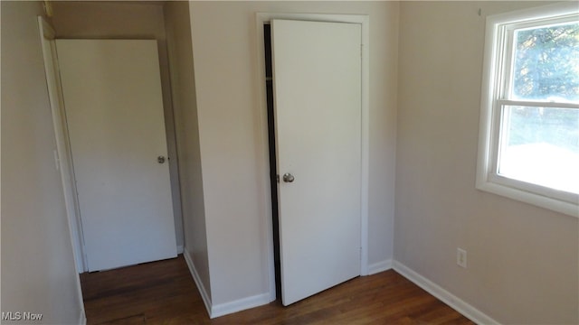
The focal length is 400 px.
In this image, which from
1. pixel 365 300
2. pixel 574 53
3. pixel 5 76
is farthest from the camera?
pixel 365 300

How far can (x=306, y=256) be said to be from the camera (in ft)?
9.22

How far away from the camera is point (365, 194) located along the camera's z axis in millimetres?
3037

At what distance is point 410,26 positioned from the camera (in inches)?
111

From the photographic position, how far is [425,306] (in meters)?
2.72

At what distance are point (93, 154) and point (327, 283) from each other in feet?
7.02

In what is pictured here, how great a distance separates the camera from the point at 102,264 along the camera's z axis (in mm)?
3426

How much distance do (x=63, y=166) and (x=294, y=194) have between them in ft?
5.86

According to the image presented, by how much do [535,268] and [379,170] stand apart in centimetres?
124

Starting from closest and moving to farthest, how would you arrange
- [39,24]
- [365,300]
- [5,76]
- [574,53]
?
[5,76] → [574,53] → [39,24] → [365,300]

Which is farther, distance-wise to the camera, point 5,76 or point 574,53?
point 574,53

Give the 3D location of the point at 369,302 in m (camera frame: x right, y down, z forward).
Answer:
(0.57, 0.99, 2.80)

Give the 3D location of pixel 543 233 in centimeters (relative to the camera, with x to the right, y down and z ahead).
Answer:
(132, 37, 207)

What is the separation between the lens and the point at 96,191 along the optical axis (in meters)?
3.31

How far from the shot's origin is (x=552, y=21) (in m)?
1.97

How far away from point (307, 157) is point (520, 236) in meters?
1.33

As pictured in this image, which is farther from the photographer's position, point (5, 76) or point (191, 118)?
point (191, 118)

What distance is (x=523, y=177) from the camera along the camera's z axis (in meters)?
2.20

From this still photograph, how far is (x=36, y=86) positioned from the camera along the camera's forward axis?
2.06 m

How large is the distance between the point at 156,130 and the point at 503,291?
111 inches

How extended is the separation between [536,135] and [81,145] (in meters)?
3.19

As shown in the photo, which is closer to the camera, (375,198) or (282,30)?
(282,30)

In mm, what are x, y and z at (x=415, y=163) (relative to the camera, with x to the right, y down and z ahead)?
(927, 10, 2910)
